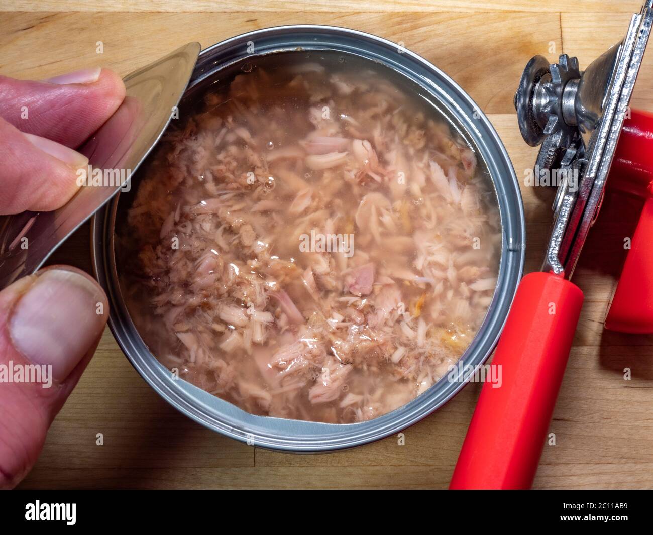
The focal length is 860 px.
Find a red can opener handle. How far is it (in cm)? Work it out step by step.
Pixel: (520, 388)
Edges: (485, 488), (559, 276)
Apparent size = sqrt((559 - 485)**2 + (488 - 276)**2) = 225 px
Actual size ~ 4.1 cm
Distance = focal length * actual size / apparent size = 860 * 4.1 / 225 = 15.7 cm
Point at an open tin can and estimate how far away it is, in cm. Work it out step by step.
Pixel: (467, 130)
Edges: (226, 434), (422, 58)
Apparent size = sqrt((422 - 226)**2 + (434 - 58)**2) = 424 px
Actual size ~ 8.7 cm
Distance = focal length * actual size / apparent size = 860 * 8.7 / 424 = 17.6 cm
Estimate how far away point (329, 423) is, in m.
0.18
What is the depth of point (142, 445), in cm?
19.4
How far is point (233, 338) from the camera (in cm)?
18.1
